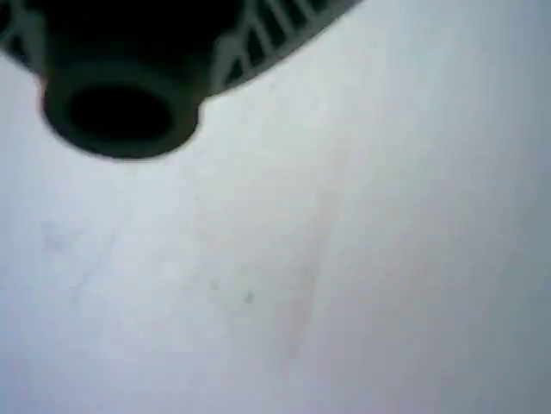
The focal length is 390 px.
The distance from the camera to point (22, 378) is 0.216m.
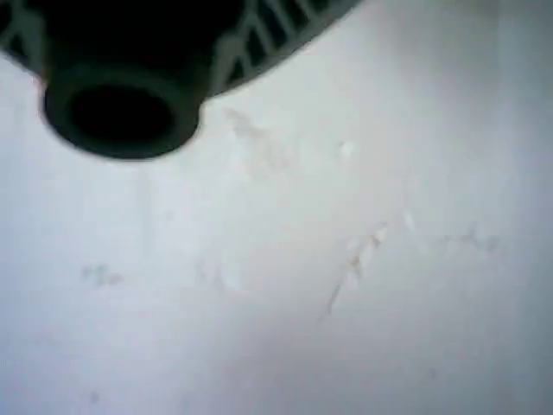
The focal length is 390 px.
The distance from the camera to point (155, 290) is 0.221m.
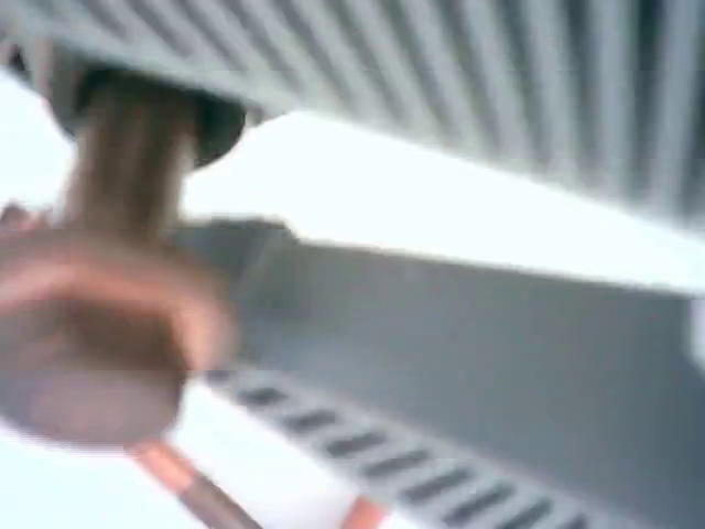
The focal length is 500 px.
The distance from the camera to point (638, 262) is 0.295m.
